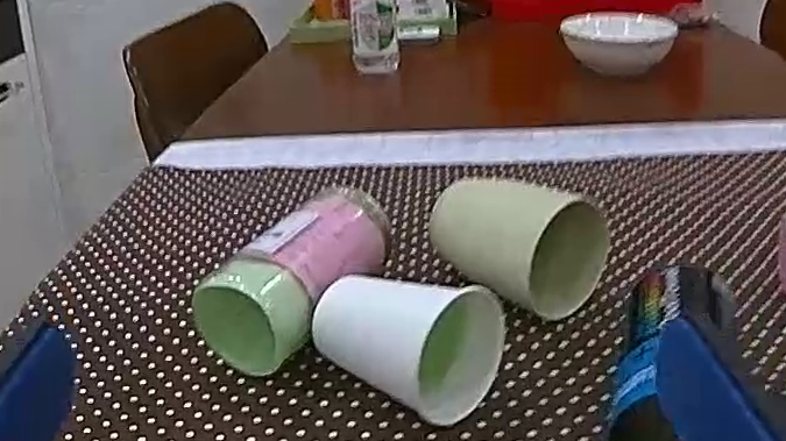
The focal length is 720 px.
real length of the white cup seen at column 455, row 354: 10.3 cm
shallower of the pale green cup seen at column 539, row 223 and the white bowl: the pale green cup
